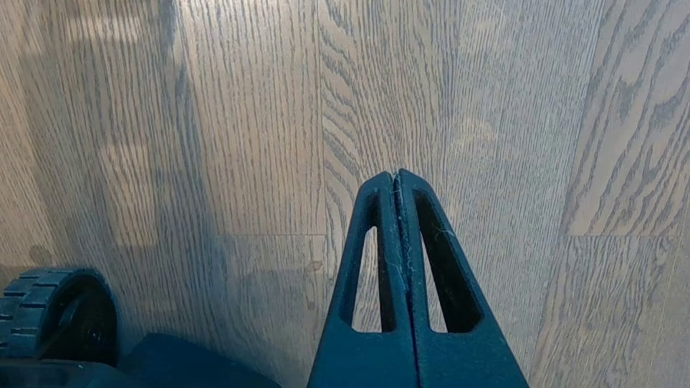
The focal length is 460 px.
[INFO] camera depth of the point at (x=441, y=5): 40.3 cm
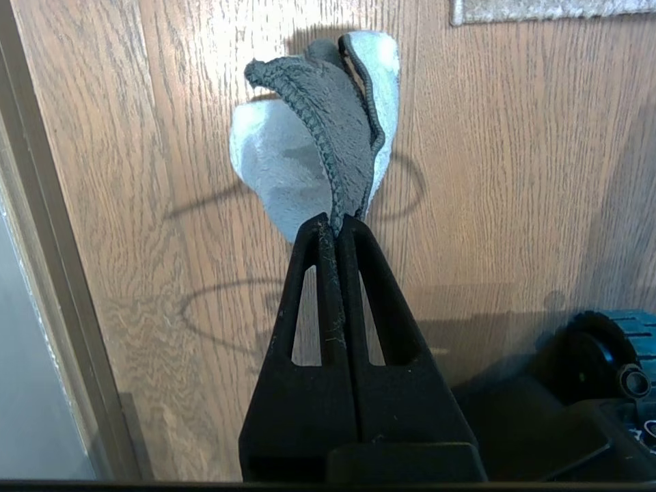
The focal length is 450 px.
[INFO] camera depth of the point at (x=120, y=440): 57.2 cm
